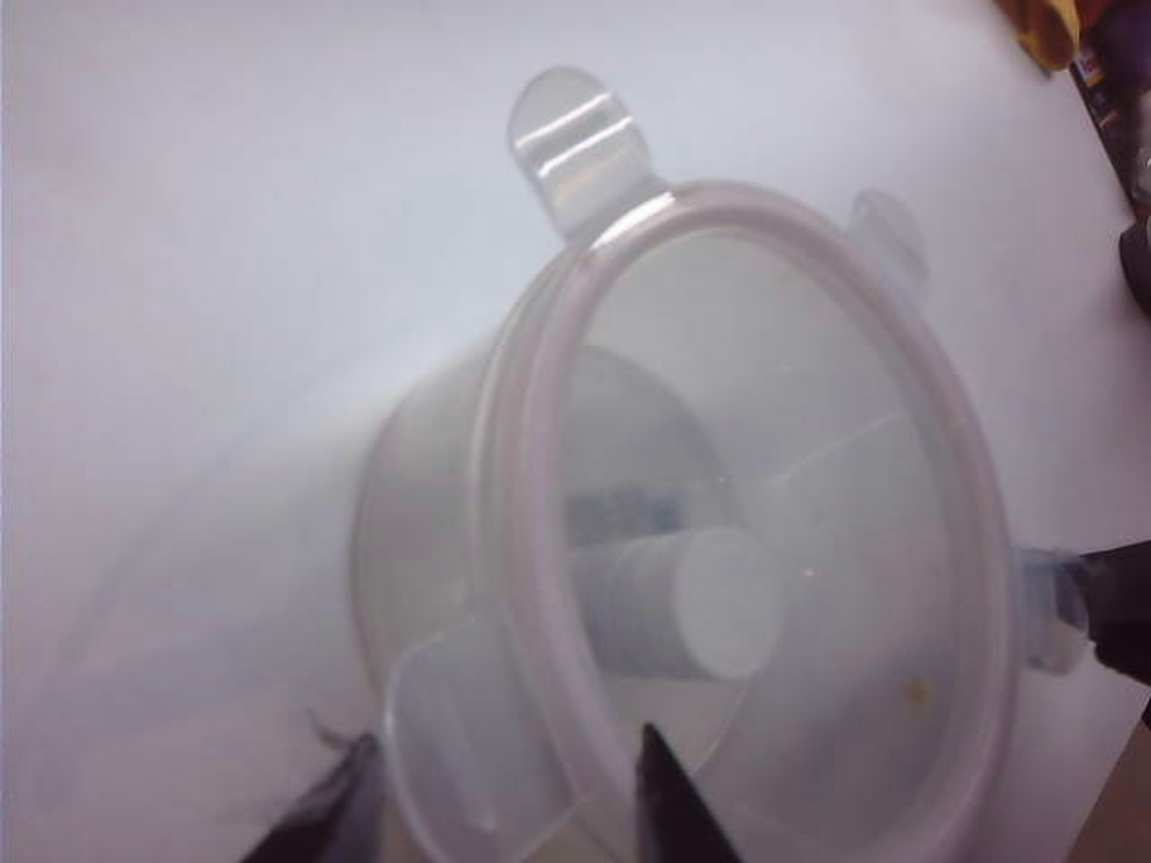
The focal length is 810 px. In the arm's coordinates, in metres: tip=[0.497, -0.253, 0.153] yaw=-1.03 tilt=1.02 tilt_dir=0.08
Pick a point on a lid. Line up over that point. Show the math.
Lid: at (741, 538)
Going straight down, the gripper lands at: (447, 757)
Gap right in the image ~ 0.078 m
Gap up in the image ~ 0.046 m
Image right, in the arm's axes = (cos(yaw), sin(yaw)) = (cos(-1.03), sin(-1.03)) = (0.515, -0.857)
Image up, in the arm's axes = (-sin(yaw), cos(yaw)) = (0.857, 0.515)
Move = gap right * image right + gap up * image up = 0.078 * (0.515, -0.857) + 0.046 * (0.857, 0.515) = (0.080, -0.043) m
New position = tip + move = (0.497, -0.253) + (0.080, -0.043) = (0.577, -0.296) m
Distance to move = sqrt(0.080**2 + (-0.043)**2) = 0.091 m
Lined up already (within 0.02 m)? 0.091 >= 0.02, so no
